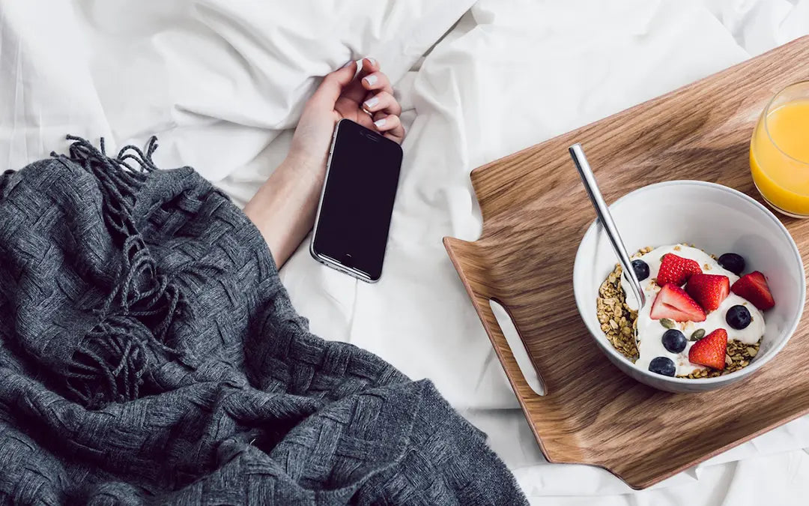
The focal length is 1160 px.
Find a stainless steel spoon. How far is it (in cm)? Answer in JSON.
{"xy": [607, 219], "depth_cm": 92.4}
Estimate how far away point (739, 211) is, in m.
0.935
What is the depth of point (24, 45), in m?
0.994
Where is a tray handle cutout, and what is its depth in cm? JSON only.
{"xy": [517, 347], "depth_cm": 98.3}
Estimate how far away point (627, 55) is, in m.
1.085
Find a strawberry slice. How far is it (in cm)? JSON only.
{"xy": [676, 305], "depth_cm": 92.1}
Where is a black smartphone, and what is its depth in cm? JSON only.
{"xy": [356, 201], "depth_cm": 107.7}
